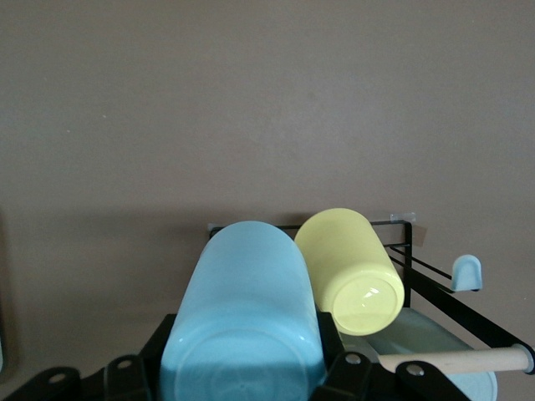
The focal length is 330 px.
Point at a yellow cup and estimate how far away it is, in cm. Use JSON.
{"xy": [357, 286], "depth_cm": 21.2}
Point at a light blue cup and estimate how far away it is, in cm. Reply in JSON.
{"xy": [244, 342], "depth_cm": 11.9}
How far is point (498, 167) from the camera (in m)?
0.387
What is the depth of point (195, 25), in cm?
33.6
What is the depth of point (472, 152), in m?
0.382
